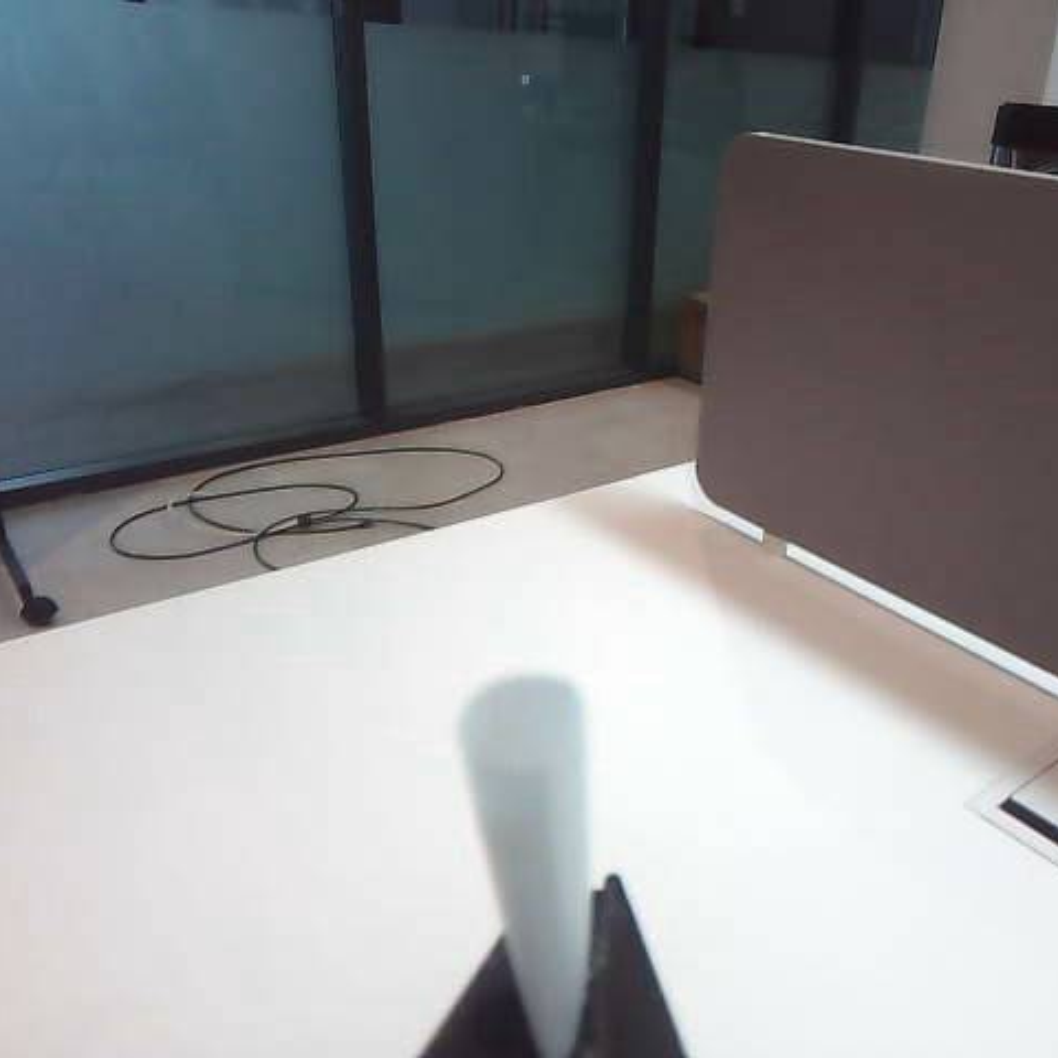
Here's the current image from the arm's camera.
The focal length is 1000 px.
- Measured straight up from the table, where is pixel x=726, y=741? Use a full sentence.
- Pixel x=726, y=741 is 0.0 inches above the table.
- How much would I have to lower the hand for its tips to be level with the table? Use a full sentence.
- To bring its tips level with the table, the hand must descend 12.7 inches.
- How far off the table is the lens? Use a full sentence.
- The camera is 15.7 inches above the table.
